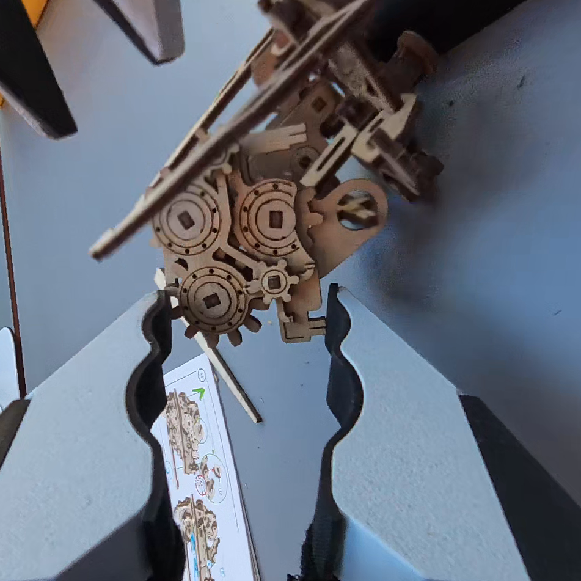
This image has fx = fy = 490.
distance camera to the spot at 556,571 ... 6 centimetres
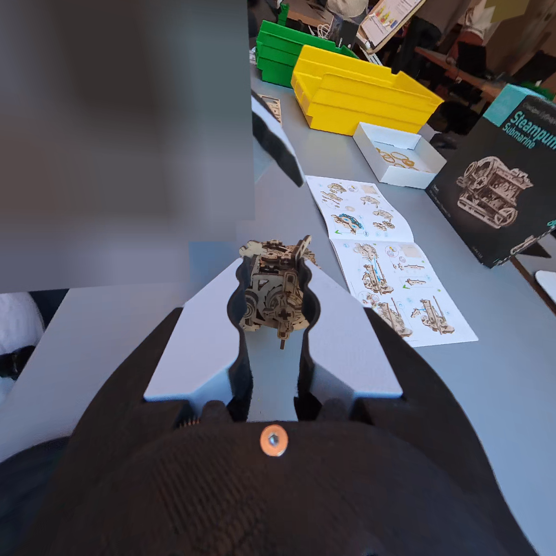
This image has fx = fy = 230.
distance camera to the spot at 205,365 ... 7 centimetres
